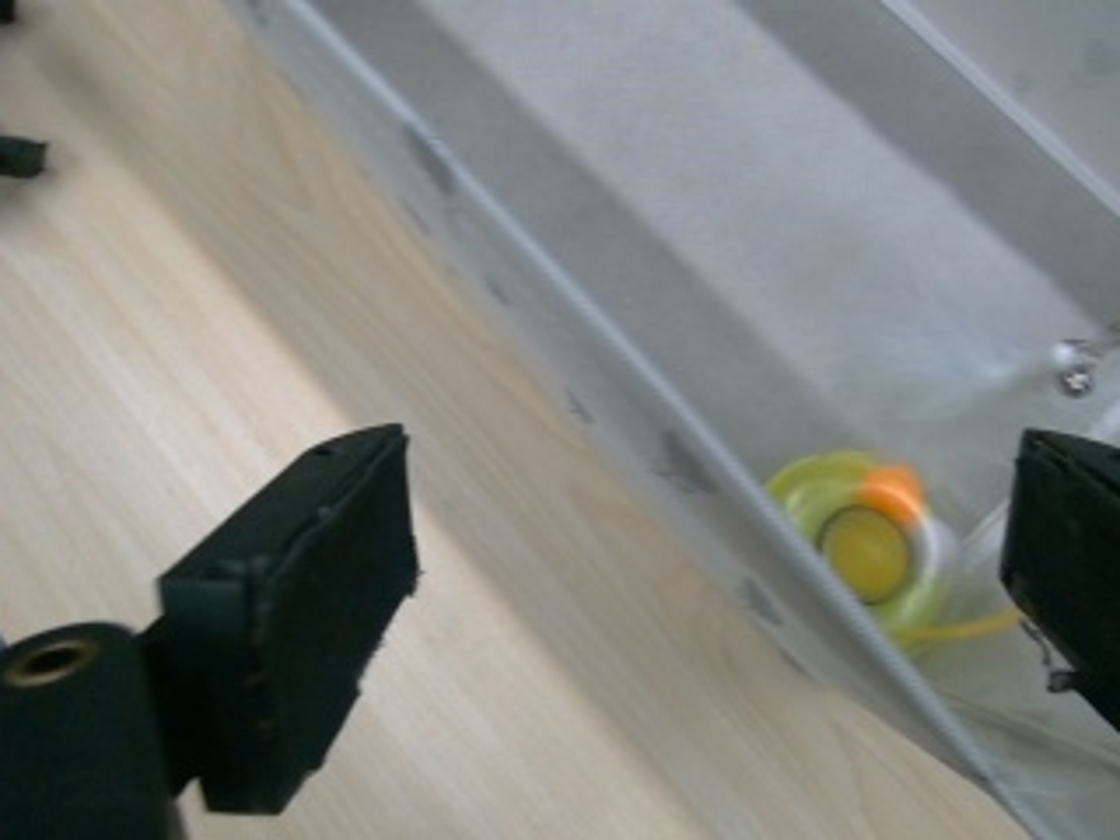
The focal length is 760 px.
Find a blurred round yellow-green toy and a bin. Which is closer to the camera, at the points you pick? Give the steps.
Blurred round yellow-green toy: pixel (859, 533), depth ≈ 29.9 cm
Bin: pixel (880, 194), depth ≈ 37.8 cm
Comparison: 29.9 < 37.8
Answer: blurred round yellow-green toy
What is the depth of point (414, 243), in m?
0.383
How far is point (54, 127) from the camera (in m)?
0.401
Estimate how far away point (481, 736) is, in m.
0.337
